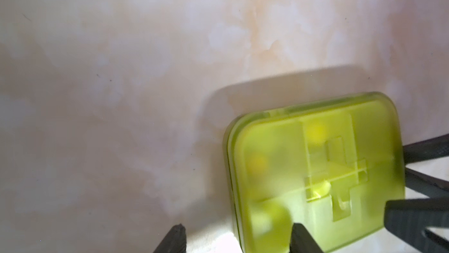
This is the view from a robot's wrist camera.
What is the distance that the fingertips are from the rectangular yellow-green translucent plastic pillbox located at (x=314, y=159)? 2.1 in away.
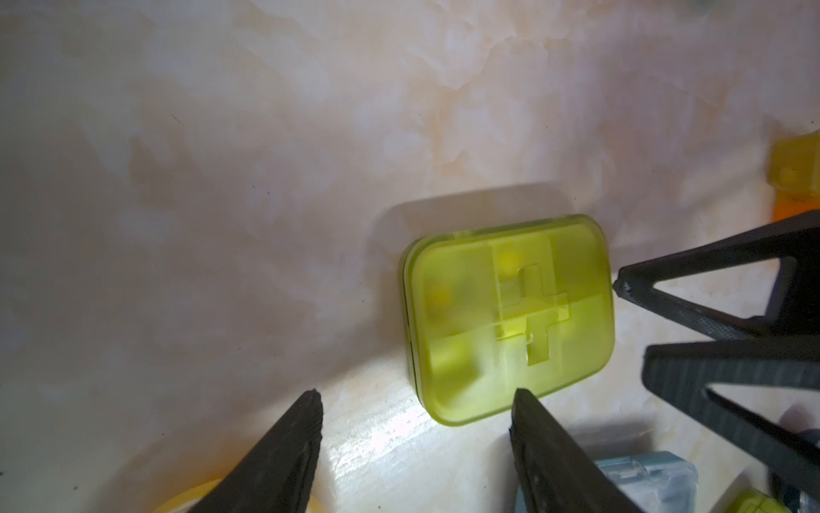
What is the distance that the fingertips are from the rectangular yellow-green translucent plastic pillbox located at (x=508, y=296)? 2.2 in away.
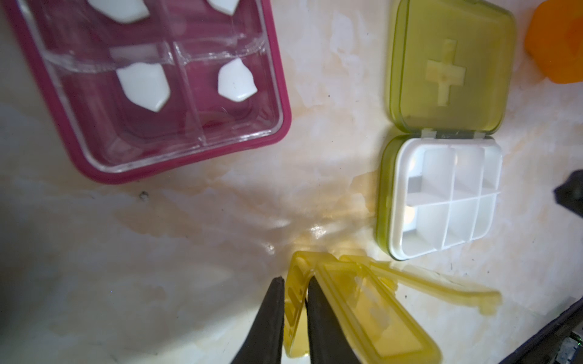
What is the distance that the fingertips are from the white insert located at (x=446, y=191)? 4.1 in away.
